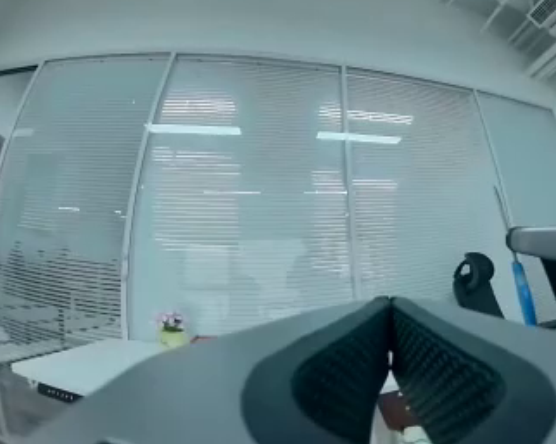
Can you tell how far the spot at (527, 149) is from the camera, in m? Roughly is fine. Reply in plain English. Roughly 1.2 m.
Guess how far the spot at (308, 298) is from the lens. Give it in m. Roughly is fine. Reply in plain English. Somewhere near 1.2 m.
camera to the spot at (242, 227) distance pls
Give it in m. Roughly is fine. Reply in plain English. That's 1.3 m.
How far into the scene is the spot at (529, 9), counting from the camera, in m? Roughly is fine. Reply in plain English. Estimated at 1.1 m.
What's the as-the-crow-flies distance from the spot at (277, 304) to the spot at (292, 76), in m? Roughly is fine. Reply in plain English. I get 1.2 m.
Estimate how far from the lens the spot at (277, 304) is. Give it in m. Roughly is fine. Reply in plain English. It's about 1.2 m away.
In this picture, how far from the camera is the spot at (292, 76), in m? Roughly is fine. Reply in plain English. Maybe 1.4 m.
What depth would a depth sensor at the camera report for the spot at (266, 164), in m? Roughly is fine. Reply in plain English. Its depth is about 1.3 m.
